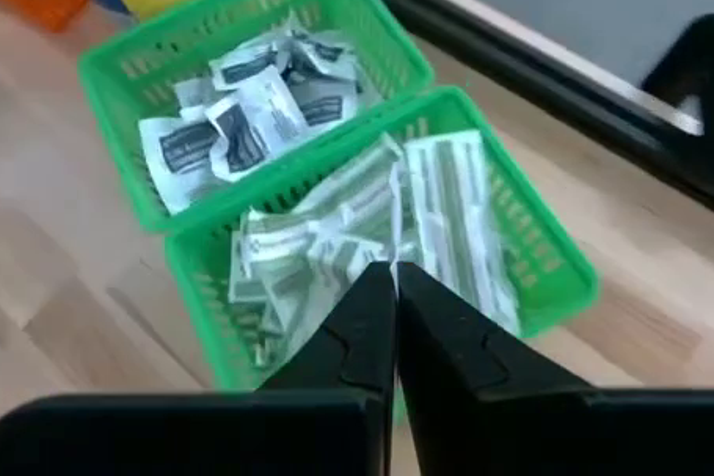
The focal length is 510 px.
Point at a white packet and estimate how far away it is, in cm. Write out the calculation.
Location: (178, 139)
Endpoints: (148, 167), (207, 158)
Span in pixels = √((207 − 148)² + (167 − 158)²) = 60 px
Physical span ≈ 2.8 cm
Depth = focal length × physical span / span in pixels = 510 × 2.8 / 60 = 23.8 cm
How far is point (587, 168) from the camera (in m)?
0.274
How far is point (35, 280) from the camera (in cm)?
28.1
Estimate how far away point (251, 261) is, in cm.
21.9
